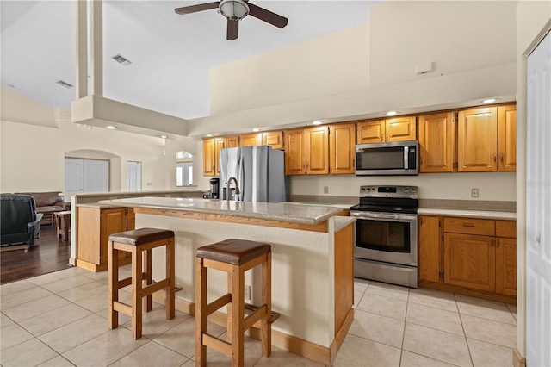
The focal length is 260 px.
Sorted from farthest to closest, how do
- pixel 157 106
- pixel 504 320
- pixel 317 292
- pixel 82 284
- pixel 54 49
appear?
pixel 157 106
pixel 54 49
pixel 82 284
pixel 504 320
pixel 317 292

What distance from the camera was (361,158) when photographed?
11.7 ft

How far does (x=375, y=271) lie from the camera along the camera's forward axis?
10.4ft

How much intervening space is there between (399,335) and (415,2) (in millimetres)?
3744

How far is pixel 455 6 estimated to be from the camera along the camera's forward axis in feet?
9.94

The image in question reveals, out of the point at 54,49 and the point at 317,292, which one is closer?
the point at 317,292

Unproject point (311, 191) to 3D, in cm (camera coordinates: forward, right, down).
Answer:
(428, 59, 14)

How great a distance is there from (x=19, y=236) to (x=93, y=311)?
3.45 metres

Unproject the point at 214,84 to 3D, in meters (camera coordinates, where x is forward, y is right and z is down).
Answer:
(5.16, -1.21, -1.97)

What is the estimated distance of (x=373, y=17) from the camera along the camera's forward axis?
346 cm

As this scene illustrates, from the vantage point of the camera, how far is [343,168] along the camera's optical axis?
12.2 ft

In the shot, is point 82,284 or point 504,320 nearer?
point 504,320

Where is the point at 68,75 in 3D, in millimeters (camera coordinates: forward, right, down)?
(5695, -4563, -2381)

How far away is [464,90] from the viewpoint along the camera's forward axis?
2.80 metres

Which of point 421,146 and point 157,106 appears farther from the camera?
point 157,106

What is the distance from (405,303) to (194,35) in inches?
173

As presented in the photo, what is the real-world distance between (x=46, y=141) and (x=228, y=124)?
6550 mm

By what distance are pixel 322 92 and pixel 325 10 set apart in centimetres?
113

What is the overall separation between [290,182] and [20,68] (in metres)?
6.62

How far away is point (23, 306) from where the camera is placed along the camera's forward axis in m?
2.49

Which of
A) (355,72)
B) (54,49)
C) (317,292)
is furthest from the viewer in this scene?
(54,49)

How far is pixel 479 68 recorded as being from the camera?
2789 mm

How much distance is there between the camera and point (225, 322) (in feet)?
7.04
